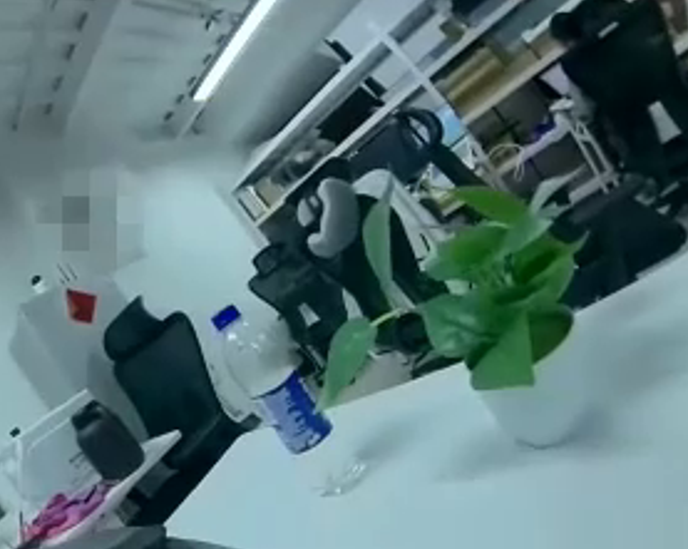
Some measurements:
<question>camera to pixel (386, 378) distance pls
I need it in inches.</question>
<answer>97.9 inches</answer>
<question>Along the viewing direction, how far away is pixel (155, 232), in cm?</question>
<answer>259.2 centimeters</answer>
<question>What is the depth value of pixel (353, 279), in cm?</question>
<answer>170.8 centimeters</answer>
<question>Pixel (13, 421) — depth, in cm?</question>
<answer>126.5 centimeters</answer>
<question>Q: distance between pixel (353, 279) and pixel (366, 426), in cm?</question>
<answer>122.7 centimeters</answer>
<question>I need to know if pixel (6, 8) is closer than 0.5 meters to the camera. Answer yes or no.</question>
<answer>No</answer>
